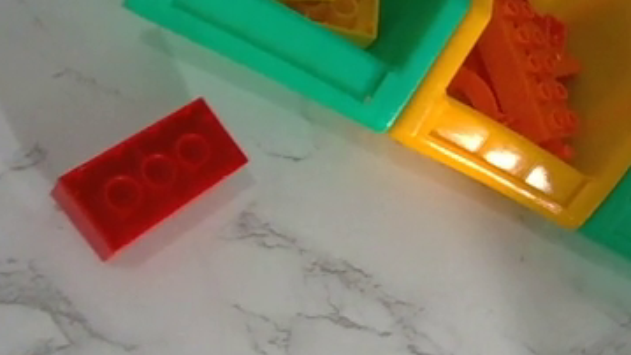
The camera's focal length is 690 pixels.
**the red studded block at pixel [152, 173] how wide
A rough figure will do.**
Close to 3cm.

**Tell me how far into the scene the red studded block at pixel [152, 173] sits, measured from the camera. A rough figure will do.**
25cm, roughly.

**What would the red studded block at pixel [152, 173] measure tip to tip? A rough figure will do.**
I'd put the red studded block at pixel [152, 173] at 6cm.

